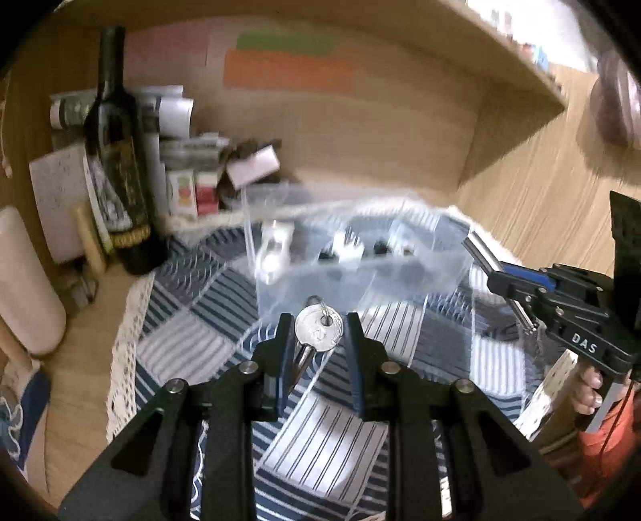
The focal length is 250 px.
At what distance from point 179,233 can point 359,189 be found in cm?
26.1

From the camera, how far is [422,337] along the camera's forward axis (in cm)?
23.8

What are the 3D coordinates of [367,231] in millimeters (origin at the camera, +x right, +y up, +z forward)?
(75, 44, 384)

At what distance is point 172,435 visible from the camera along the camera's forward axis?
4.5cm

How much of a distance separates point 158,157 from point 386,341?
319 mm

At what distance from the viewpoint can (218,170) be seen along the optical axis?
0.924 ft

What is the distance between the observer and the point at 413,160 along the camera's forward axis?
17.72 inches

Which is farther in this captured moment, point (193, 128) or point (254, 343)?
point (193, 128)

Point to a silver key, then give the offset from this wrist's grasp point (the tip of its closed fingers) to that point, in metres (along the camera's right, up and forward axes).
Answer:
[318, 328], offset (-0.001, 0.000, -0.010)

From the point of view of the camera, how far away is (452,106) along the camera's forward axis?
0.378m

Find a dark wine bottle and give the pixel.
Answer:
(116, 160)

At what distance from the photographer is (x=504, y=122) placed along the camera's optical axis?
338mm

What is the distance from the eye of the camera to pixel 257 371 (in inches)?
3.06

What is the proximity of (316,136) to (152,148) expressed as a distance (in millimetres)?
265

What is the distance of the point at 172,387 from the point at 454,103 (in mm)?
577

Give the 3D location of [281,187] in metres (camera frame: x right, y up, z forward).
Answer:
(-0.048, 0.090, 0.297)

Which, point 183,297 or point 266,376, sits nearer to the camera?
point 266,376

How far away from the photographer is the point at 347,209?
39.6 centimetres

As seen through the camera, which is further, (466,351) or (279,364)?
(466,351)
